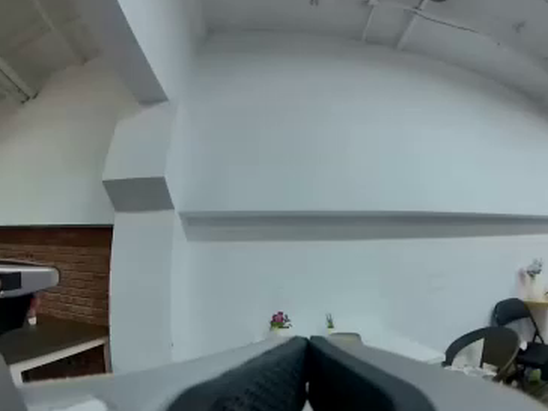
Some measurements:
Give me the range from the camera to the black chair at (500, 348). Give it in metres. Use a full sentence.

The distance between the lens and the black chair at (500, 348) is 1.127 m.

